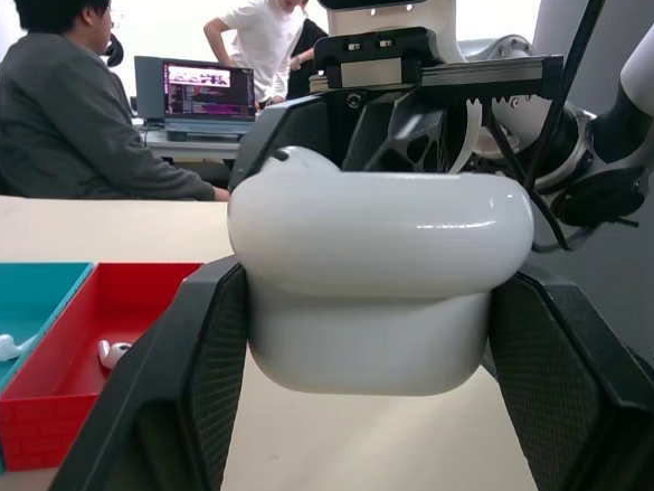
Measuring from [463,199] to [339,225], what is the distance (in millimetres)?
21

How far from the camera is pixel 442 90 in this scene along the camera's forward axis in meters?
0.137

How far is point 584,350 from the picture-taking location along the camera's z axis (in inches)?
2.41

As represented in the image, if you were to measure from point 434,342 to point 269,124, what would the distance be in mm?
64

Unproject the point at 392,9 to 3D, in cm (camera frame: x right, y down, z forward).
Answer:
(2.2, -7.9, 14.5)

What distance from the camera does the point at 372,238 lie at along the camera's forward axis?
2.76 inches

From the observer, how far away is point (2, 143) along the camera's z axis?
969mm

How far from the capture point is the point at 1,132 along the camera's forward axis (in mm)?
966

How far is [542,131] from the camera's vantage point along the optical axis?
0.680 ft

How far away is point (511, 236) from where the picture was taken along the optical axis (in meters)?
0.070

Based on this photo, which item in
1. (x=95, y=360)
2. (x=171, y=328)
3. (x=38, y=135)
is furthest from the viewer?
(x=38, y=135)

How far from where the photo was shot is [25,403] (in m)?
0.210

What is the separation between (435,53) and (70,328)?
11.37 inches

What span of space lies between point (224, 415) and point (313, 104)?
95 millimetres

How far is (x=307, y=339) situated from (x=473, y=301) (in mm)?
32

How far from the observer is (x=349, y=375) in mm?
88

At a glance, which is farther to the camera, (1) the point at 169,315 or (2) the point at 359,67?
(2) the point at 359,67

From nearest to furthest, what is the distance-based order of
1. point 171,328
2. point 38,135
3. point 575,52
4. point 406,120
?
point 171,328
point 406,120
point 575,52
point 38,135

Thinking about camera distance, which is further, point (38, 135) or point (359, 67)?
point (38, 135)

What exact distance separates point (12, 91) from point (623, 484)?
47.79 inches

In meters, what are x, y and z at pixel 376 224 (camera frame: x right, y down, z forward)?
(0.008, -0.003, 0.070)

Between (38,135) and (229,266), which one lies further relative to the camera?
(38,135)

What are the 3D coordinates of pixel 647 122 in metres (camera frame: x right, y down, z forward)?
(0.206, -0.079, 0.277)
